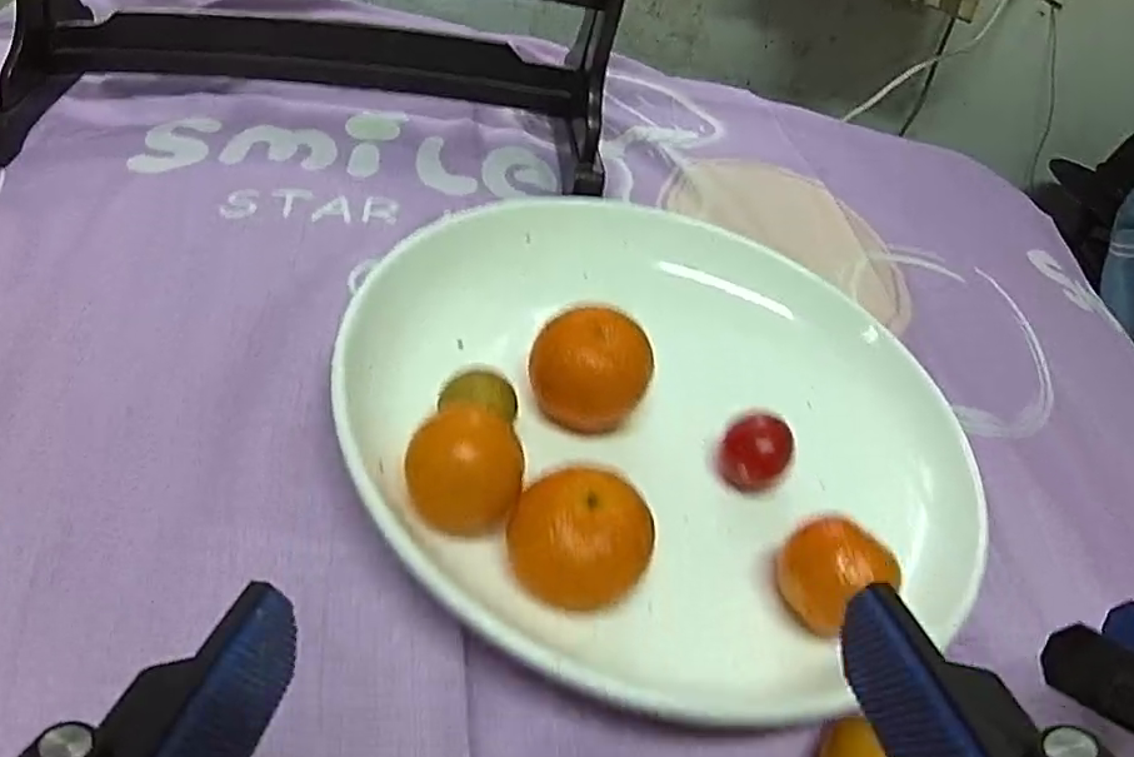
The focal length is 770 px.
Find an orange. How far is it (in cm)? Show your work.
Position in the image: (582, 531)
Opposite edges: (547, 603), (612, 473)
Apparent size = √((612 − 547)² + (603 − 473)²) = 145 px
Real size ≈ 4.3 cm
Depth = focal length × real size / apparent size = 770 × 4.3 / 145 = 22.8 cm
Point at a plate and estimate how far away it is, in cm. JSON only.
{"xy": [742, 327], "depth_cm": 35.7}
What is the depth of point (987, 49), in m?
1.028
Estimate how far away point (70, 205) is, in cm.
31.1
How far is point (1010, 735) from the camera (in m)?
0.073
